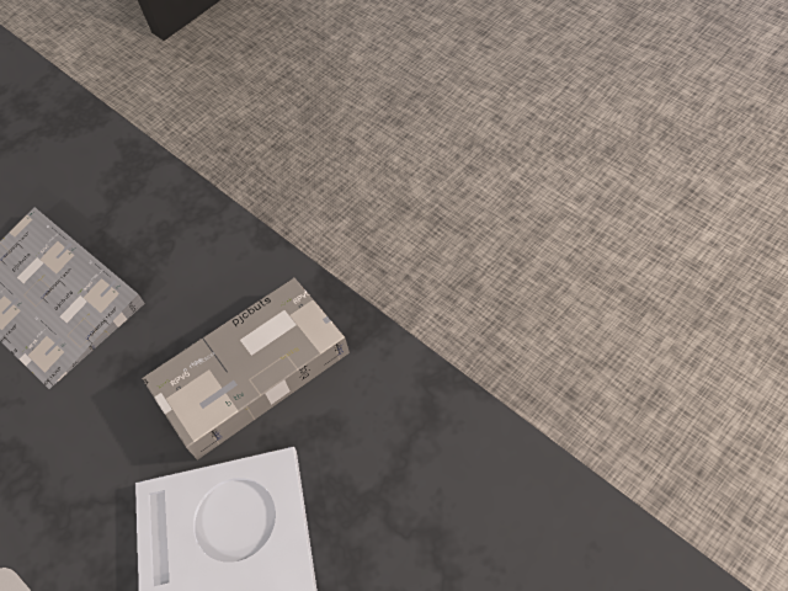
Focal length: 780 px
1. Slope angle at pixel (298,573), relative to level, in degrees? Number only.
0
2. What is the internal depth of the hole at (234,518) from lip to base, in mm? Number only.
4
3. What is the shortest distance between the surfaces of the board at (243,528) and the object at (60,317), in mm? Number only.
101
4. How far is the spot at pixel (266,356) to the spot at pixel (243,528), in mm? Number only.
105
